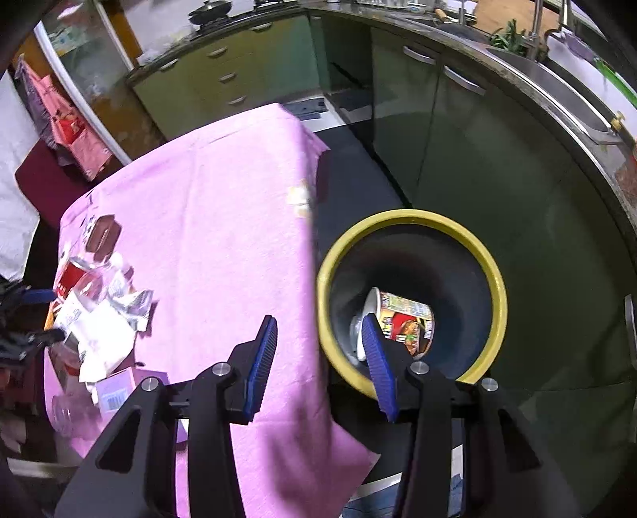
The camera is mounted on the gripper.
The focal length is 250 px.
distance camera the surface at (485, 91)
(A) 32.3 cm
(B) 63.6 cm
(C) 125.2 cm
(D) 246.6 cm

A

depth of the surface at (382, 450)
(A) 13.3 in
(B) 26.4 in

B

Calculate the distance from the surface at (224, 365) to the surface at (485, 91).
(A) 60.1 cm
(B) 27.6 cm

A

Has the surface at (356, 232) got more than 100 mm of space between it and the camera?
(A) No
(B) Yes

B

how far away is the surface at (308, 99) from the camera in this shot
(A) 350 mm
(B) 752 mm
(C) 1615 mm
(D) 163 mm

C

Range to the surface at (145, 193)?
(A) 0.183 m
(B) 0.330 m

B

